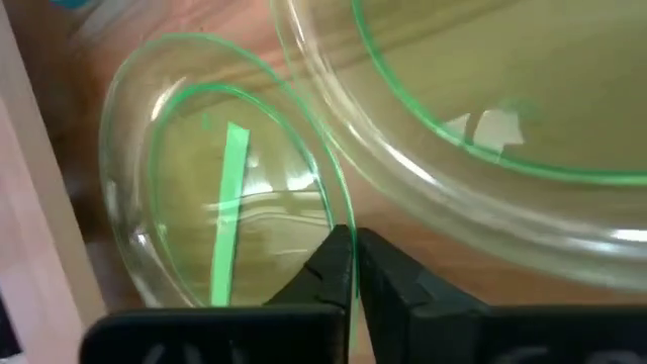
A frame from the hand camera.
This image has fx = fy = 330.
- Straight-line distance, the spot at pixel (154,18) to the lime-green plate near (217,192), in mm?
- 79 mm.
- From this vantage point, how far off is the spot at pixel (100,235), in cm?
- 21.5 cm.
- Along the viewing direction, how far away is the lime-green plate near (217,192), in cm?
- 14.0 cm.
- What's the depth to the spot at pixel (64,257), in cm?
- 16.0 cm.
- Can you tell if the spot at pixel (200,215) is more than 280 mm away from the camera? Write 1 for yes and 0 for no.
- 0
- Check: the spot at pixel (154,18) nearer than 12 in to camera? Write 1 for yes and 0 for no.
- 1
